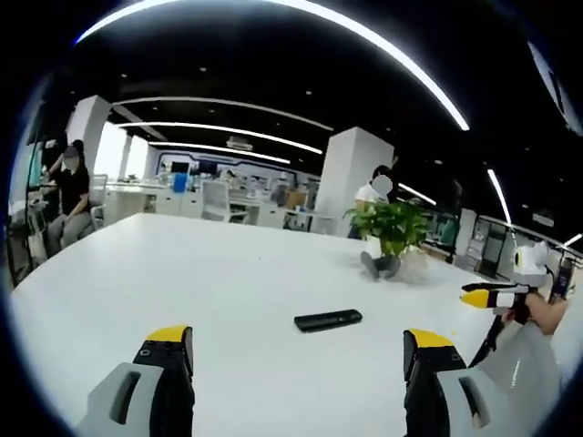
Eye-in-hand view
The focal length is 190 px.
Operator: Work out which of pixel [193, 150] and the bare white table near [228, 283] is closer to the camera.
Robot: the bare white table near [228, 283]
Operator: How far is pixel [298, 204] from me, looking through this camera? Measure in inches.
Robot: roughly 123.6 in
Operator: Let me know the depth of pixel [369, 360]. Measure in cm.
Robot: roughly 25.4 cm
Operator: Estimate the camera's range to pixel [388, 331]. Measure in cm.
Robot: roughly 34.2 cm
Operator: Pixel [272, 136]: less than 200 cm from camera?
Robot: no
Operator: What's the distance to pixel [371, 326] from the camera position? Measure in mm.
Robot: roughly 357 mm
